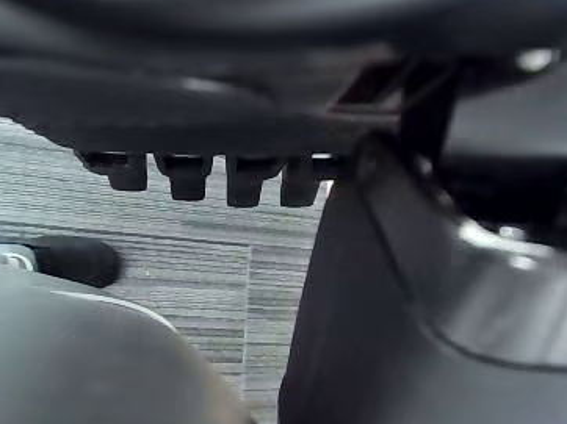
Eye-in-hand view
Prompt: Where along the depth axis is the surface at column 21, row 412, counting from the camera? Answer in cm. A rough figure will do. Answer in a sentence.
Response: Measured from the camera, the surface at column 21, row 412 is 6 centimeters away.

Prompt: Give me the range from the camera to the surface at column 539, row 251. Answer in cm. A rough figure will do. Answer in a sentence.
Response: From the look of it, the surface at column 539, row 251 is 5 centimeters from the camera.

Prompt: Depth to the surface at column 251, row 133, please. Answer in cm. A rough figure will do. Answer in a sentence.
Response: The surface at column 251, row 133 is at a depth of 8 centimeters.

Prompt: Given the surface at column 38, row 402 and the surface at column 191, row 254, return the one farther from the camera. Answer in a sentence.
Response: From the camera's viewpoint, the farther of the surface at column 38, row 402 and the surface at column 191, row 254 is the surface at column 191, row 254.

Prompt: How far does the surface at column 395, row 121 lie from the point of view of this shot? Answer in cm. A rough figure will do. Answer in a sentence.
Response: The distance from the camera to the surface at column 395, row 121 is 7 centimeters.

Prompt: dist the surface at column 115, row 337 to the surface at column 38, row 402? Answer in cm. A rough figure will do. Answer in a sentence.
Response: The distance from the surface at column 115, row 337 to the surface at column 38, row 402 is 2 centimeters.

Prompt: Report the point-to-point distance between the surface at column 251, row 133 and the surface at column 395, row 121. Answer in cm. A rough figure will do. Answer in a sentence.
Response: A straight line from the surface at column 251, row 133 to the surface at column 395, row 121 would be 2 centimeters long.

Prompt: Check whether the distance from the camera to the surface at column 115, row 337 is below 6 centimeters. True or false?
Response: false

